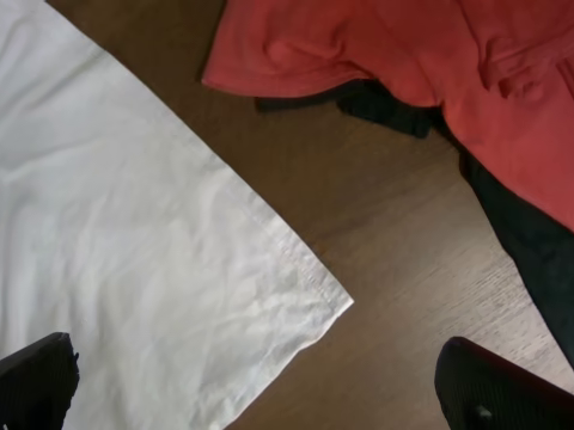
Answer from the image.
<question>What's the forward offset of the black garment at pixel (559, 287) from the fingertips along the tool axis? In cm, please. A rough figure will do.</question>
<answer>22 cm.</answer>
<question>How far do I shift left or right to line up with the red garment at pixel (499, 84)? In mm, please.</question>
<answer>208 mm to the right.</answer>
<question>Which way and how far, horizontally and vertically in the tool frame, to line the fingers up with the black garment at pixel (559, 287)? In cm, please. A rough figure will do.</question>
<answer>27 cm to the right / 13 cm down.</answer>
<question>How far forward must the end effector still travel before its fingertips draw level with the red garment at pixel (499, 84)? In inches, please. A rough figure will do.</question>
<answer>11 in.</answer>
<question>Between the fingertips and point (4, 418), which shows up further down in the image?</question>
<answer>Point (4, 418).</answer>
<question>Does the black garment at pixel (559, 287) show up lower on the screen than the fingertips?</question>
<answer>No.</answer>
